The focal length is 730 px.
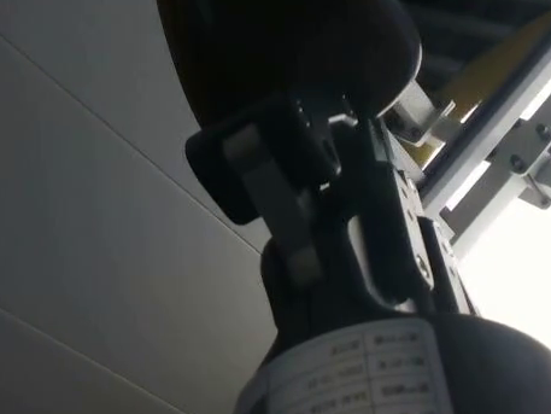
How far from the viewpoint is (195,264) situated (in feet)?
4.91

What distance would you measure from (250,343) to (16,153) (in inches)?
29.96

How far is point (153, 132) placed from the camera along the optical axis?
4.291ft

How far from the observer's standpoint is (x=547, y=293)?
1480mm

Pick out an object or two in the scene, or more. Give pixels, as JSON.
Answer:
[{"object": "dark cup", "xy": [270, 17]}]

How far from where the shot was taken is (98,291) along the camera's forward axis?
136.8cm

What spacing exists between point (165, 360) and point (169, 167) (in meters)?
0.45

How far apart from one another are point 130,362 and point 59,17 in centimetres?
71.6

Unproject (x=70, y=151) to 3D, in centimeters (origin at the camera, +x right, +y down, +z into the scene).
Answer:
(-34.2, -9.3, 121.4)

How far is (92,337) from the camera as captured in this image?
1402mm

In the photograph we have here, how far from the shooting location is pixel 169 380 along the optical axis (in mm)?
1582

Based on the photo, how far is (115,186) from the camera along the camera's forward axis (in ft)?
4.26

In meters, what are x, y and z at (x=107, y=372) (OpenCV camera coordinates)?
(-0.336, 0.331, 1.460)

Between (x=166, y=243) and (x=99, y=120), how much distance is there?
0.31 meters

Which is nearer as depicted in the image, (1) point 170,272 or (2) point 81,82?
(2) point 81,82

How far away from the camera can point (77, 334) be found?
4.518 feet

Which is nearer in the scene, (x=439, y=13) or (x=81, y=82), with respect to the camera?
(x=81, y=82)

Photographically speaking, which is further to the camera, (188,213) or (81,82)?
(188,213)
